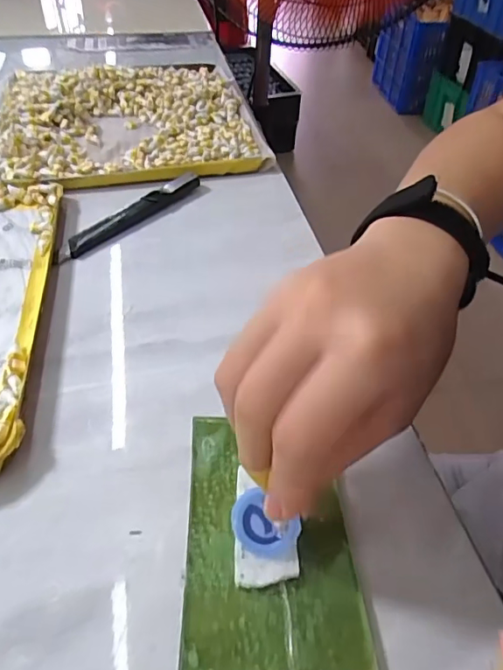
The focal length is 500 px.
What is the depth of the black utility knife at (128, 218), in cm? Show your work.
Edges: (56, 260), (199, 178)
Actual size parallel to the image plane ≈ 12.2 cm
Apparent size = √((199 − 56)² + (260 − 178)²) = 165 px
Depth = focal length × actual size / apparent size = 500 × 12.2 / 165 = 37.0 cm
